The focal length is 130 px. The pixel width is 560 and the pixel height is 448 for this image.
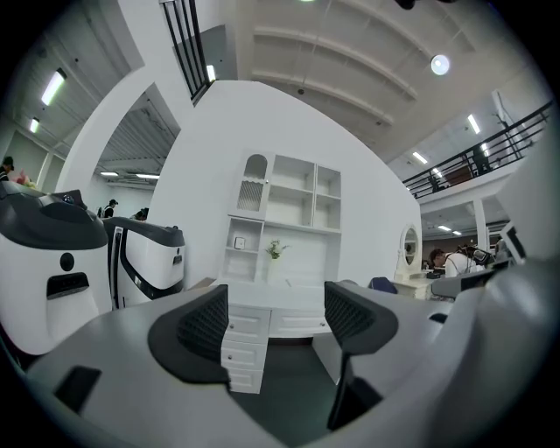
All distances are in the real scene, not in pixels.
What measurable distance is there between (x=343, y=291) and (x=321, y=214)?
1.363m

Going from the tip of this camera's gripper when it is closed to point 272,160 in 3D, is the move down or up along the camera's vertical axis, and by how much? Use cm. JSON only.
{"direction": "up", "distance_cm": 60.5}

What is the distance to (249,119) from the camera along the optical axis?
143.1cm

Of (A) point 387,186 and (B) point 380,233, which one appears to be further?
(A) point 387,186

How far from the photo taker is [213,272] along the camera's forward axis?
1125 millimetres

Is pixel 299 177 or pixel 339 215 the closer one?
pixel 339 215

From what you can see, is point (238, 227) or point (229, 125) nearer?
point (238, 227)

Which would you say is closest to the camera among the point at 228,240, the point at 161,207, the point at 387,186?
the point at 228,240

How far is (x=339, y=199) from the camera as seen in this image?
1.179 metres

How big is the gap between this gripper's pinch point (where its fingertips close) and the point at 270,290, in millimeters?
871

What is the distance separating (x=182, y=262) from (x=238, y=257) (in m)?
0.492

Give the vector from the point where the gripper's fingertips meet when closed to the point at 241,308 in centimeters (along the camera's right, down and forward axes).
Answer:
(-20.0, 38.1, 47.6)

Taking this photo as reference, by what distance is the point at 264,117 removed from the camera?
146.6 centimetres

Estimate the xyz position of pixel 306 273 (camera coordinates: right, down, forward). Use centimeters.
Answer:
(26.3, 50.5, 124.6)

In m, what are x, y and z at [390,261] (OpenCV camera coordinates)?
(1.494, 0.522, 1.443)

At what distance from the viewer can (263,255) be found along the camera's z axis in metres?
1.218

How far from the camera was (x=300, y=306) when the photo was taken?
2.154 ft

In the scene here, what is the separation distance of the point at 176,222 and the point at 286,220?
3.702 feet

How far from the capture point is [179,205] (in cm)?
117.0

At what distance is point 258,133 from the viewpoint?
1410mm

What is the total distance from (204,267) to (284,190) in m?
1.045

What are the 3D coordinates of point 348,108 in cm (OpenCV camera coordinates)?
(243.2, -404.3, 350.8)

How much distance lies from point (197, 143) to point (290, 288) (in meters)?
1.857

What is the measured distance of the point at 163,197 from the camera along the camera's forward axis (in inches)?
45.46

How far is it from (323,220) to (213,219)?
110.9cm

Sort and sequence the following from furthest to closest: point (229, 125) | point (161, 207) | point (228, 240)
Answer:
1. point (229, 125)
2. point (161, 207)
3. point (228, 240)

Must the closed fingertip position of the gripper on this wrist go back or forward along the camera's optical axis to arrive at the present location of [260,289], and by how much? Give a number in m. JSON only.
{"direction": "forward", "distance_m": 0.757}
